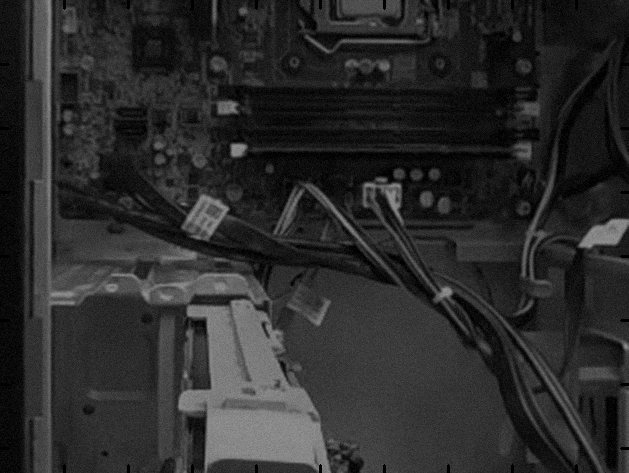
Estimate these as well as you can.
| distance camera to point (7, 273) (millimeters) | 240 |
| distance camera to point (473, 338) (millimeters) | 369 |
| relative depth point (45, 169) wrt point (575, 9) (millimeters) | -154 |
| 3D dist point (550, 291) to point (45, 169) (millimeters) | 253 |
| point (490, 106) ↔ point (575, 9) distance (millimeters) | 61 |
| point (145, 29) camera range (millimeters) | 392 |
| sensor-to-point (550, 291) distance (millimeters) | 401 |
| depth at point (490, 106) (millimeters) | 418 |
